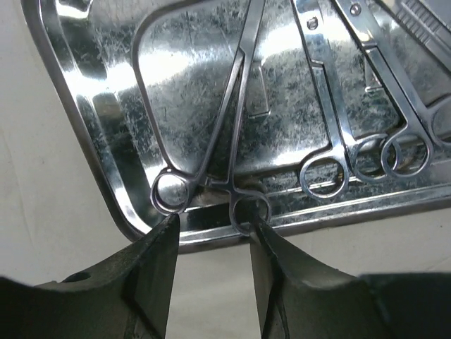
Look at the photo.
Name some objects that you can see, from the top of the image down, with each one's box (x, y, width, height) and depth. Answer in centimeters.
- silver surgical forceps: [151, 0, 120, 234]; 13.3 cm
- metal tray: [23, 0, 428, 249]; 13.7 cm
- silver surgical forceps: [333, 0, 118, 179]; 12.4 cm
- silver surgical forceps: [292, 0, 96, 199]; 14.6 cm
- silver surgical forceps: [378, 0, 73, 72]; 12.1 cm

